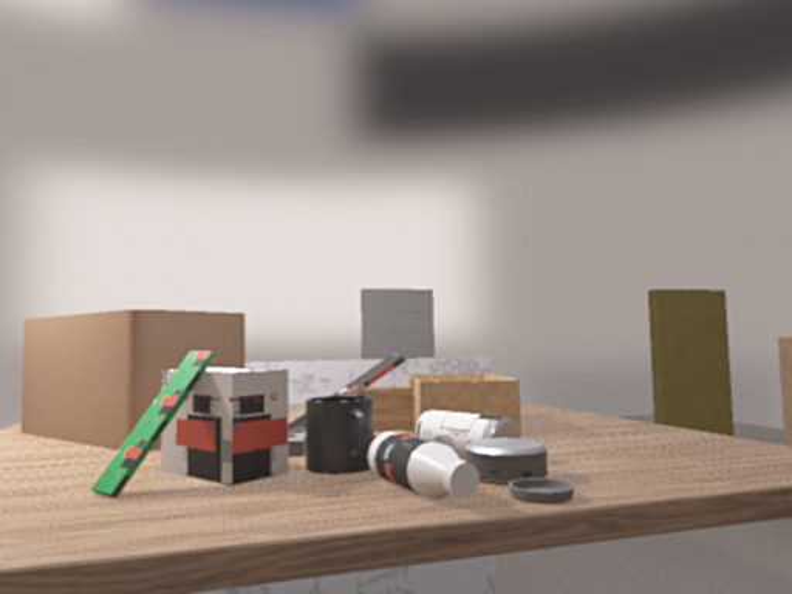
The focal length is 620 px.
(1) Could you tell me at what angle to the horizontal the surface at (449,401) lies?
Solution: 90 deg.
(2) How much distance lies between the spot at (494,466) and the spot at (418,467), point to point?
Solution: 10.1 cm.
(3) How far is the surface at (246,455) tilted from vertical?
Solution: 0 deg.
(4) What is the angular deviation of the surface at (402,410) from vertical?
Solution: 0 deg.
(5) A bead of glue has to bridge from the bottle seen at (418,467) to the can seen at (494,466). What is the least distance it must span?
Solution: 4.3 cm.
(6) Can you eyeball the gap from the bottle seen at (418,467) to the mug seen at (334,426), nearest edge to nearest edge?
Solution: 1.1 cm.
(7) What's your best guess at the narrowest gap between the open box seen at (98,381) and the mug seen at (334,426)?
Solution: 26.7 cm.
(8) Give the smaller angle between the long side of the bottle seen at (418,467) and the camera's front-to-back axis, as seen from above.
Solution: 28 deg.
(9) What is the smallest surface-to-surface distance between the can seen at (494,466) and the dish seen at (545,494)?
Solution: 1.6 cm.
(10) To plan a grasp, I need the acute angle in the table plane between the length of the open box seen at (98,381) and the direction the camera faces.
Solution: 52 deg.
